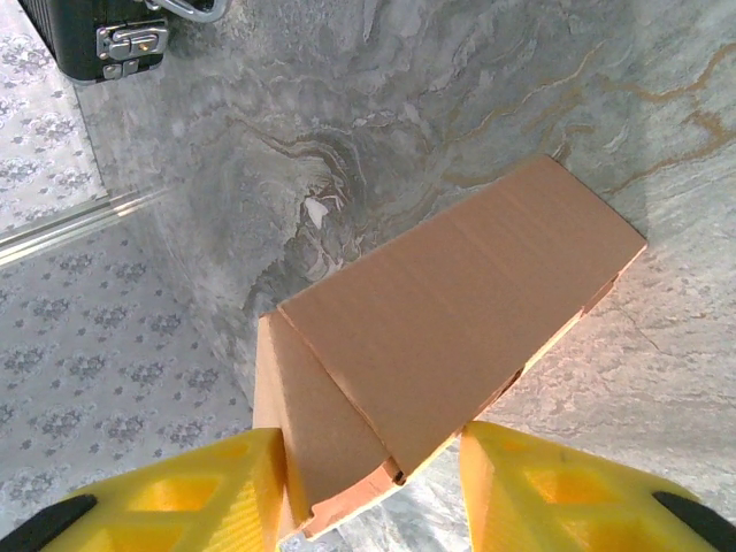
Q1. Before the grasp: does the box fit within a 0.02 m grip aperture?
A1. No.

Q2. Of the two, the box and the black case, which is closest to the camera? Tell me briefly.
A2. Should be the box.

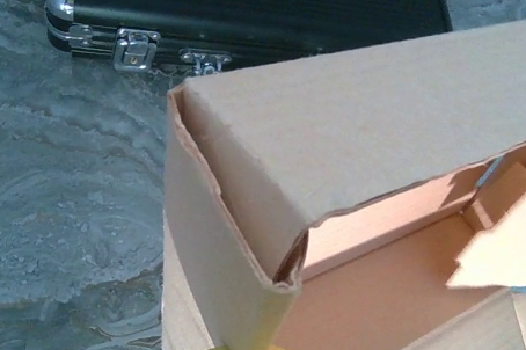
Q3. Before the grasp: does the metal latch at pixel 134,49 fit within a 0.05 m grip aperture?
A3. Yes.

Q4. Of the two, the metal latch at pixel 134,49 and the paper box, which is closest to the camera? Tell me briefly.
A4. Should be the paper box.

